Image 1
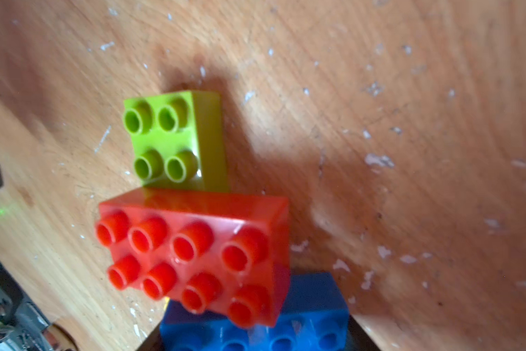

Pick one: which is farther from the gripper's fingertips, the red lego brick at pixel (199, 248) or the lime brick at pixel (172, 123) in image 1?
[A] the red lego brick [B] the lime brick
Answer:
[B] the lime brick
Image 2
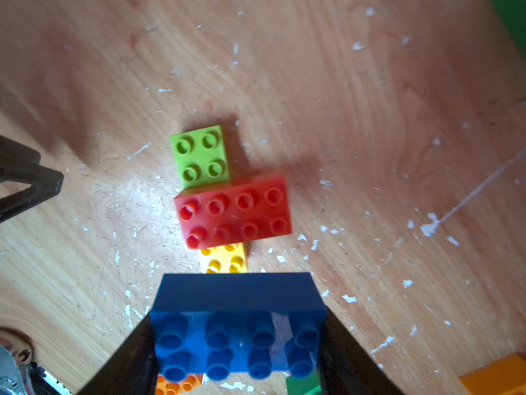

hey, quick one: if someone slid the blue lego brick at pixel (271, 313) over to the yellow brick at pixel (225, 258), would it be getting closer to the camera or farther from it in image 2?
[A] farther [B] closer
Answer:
[A] farther
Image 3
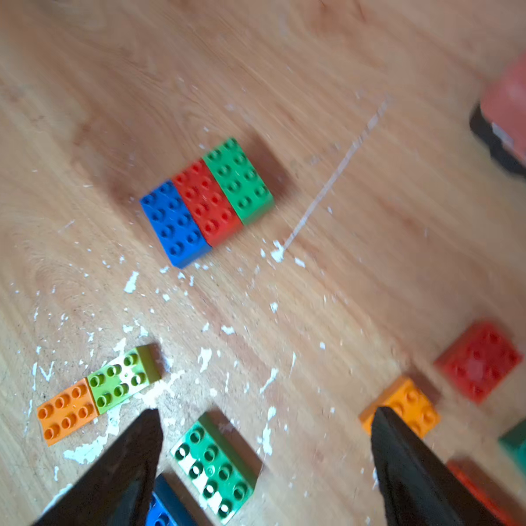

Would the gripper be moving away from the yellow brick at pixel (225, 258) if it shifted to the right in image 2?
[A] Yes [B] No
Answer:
[A] Yes
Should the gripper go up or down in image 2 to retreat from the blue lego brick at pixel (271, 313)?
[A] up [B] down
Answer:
[B] down
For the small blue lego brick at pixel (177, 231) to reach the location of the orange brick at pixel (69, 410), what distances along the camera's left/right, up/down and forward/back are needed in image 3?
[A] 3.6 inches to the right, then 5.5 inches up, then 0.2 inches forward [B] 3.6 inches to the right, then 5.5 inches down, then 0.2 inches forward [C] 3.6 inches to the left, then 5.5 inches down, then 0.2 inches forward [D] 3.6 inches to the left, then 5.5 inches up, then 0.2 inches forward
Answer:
[C] 3.6 inches to the left, then 5.5 inches down, then 0.2 inches forward
